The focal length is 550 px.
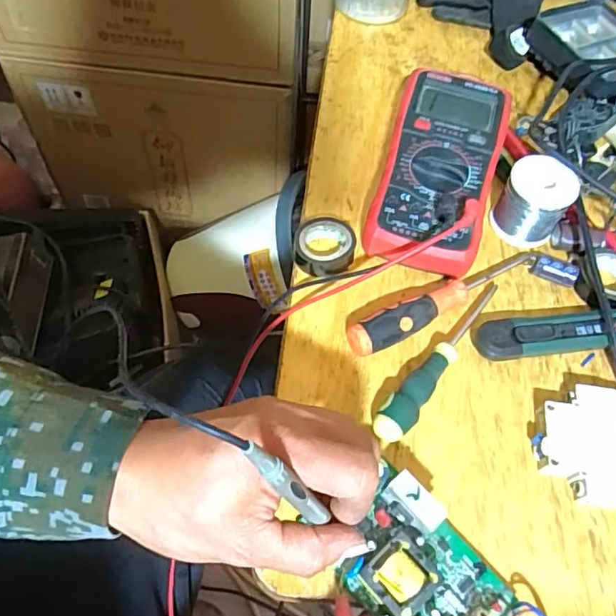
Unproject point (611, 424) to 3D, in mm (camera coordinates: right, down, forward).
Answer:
(202, 78, 351)

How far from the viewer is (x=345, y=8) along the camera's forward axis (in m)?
0.597

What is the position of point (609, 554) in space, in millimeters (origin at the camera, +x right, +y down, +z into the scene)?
(188, 154, 325)

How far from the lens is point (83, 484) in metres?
0.248

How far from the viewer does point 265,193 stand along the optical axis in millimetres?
907

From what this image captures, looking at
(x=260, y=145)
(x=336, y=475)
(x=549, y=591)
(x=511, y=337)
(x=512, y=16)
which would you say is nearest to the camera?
(x=336, y=475)

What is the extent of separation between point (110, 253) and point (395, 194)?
0.517m

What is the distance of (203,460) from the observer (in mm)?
244

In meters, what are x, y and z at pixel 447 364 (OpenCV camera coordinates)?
(0.098, 0.040, 0.376)

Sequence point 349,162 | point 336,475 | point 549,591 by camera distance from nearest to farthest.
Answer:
point 336,475, point 549,591, point 349,162

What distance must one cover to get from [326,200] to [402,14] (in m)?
0.273

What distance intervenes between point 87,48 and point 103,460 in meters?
0.627

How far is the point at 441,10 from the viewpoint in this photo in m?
0.604

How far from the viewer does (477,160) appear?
433 millimetres

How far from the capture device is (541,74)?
56.2cm

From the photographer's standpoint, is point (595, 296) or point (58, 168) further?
point (58, 168)

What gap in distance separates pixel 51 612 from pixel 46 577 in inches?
1.00

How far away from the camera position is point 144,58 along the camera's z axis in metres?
0.716

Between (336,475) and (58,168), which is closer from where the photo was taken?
(336,475)

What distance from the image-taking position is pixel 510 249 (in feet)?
1.483

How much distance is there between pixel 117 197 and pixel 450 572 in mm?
806

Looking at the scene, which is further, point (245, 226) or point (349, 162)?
point (245, 226)

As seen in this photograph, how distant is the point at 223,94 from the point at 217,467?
0.627m
